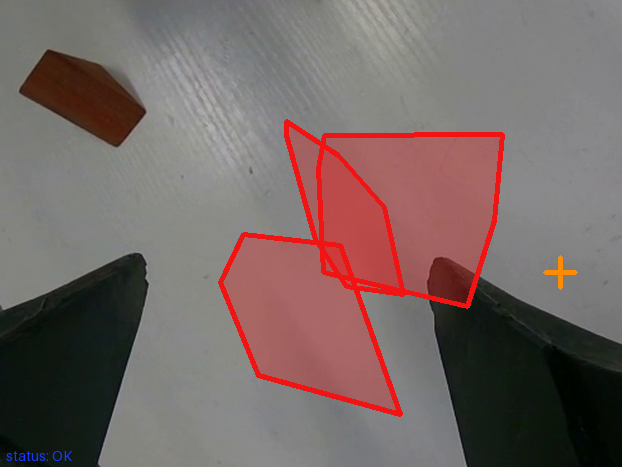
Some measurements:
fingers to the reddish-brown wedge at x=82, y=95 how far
182 millimeters.
